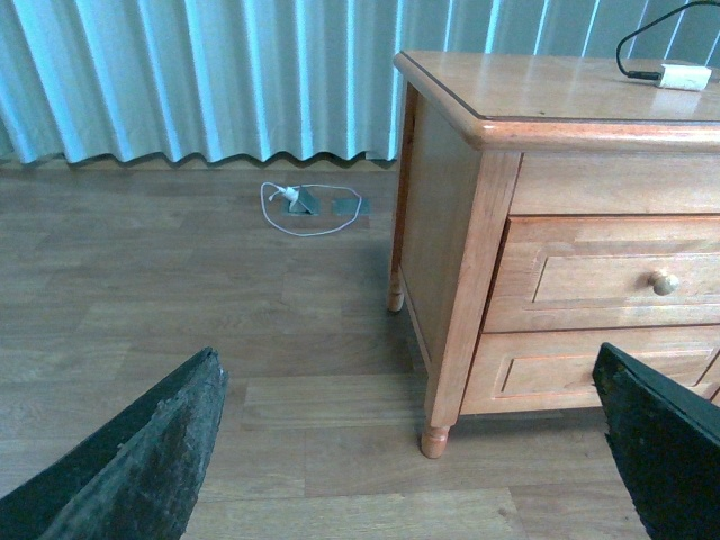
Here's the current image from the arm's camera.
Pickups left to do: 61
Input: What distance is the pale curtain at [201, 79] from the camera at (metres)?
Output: around 1.39 m
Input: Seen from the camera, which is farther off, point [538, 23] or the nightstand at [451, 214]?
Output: point [538, 23]
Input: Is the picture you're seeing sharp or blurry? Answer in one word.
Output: Sharp
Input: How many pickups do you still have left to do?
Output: 61 pickups
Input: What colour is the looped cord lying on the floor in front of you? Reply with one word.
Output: White
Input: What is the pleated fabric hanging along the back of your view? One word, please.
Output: Curtain
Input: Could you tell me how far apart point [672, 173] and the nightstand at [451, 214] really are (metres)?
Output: around 0.21 m
